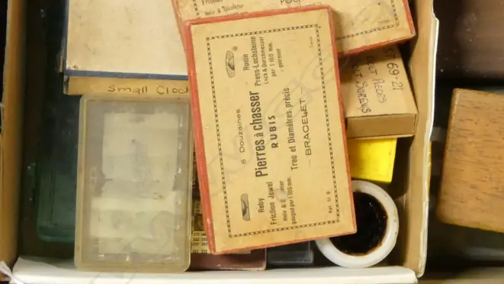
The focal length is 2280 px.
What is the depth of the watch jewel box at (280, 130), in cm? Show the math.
Endpoints: (253, 12), (278, 246)
Real span ≈ 12.4 cm
Apparent span = √((278 - 253)² + (246 - 12)²) = 235 px
Depth = focal length × real span / apparent span = 2280 × 12.4 / 235 = 120.3 cm
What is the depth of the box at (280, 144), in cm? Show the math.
Endpoints: (254, 13), (281, 246)
Real span ≈ 12.4 cm
Apparent span = √((281 - 254)² + (246 - 13)²) = 235 px
Depth = focal length × real span / apparent span = 2280 × 12.4 / 235 = 120.3 cm
